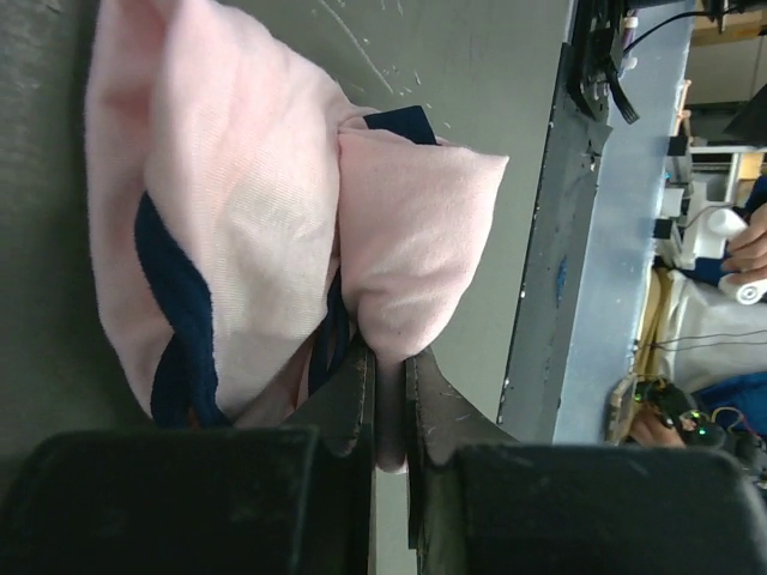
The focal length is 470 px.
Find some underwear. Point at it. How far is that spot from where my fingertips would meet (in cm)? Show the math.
Where the fingertips would meet: pixel (392, 348), depth ≈ 14.9 cm
Underwear: pixel (276, 204), depth ≈ 9.2 cm
Forward = object depth - fingertip depth = 9.2 - 14.9 = -5.7 cm
Right of the fingertips ≈ -2.3 cm
Down from the fingertips ≈ -3.6 cm
Straight-line distance = √(forward² + right² + down²) = √((-5.7)² + (-2.3)² + (-3.6)²) = 7.1 cm
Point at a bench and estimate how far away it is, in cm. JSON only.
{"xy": [479, 72], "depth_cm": 19.5}
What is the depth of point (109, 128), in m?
0.079
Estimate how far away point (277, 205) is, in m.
0.092
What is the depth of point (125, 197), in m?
0.080
